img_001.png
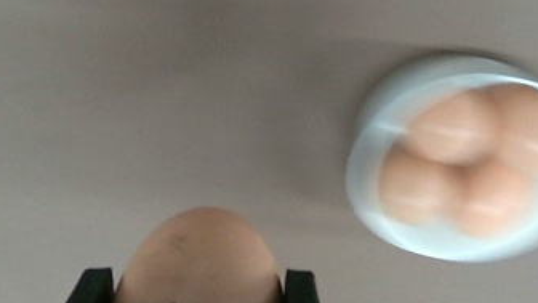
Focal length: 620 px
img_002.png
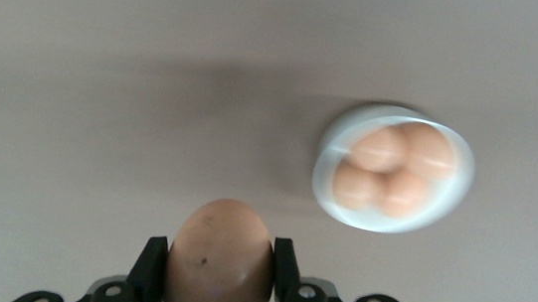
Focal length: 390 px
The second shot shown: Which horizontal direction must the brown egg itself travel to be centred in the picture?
left

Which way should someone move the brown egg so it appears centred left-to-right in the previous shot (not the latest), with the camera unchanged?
left

